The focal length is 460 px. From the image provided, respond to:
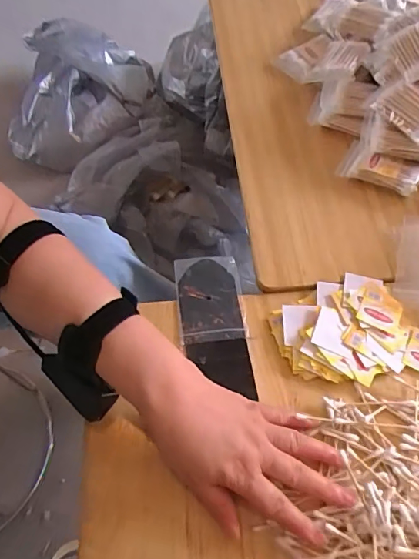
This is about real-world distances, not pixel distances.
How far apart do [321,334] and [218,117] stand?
0.808 metres

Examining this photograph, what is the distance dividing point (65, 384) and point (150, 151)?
752 millimetres

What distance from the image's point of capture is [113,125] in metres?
1.271

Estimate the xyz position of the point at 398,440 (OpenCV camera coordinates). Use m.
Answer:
(0.160, 0.136, 0.382)

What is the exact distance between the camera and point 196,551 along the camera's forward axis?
1.153ft

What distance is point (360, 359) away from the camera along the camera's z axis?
1.382 feet

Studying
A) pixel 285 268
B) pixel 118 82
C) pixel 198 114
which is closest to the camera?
pixel 285 268

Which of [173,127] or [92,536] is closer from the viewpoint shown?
[92,536]

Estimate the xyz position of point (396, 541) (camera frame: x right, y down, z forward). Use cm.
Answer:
(13.6, 19.1, 32.9)

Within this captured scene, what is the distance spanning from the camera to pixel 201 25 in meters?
1.231

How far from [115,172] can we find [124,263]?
0.520 metres

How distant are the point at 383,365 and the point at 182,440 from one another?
0.202 meters

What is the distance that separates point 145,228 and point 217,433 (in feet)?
2.438

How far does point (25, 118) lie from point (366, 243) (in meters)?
1.156

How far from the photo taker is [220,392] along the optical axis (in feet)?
1.242

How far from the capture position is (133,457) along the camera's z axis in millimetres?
391

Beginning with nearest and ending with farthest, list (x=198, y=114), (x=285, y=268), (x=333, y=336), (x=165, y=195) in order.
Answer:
1. (x=333, y=336)
2. (x=285, y=268)
3. (x=165, y=195)
4. (x=198, y=114)

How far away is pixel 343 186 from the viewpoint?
1.751 ft

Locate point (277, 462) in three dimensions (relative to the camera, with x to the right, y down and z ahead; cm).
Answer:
(5.3, 14.3, 35.4)

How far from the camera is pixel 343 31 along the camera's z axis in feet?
2.120

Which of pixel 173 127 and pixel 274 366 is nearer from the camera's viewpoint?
pixel 274 366

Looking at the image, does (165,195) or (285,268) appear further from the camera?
(165,195)

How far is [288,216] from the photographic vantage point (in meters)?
0.528
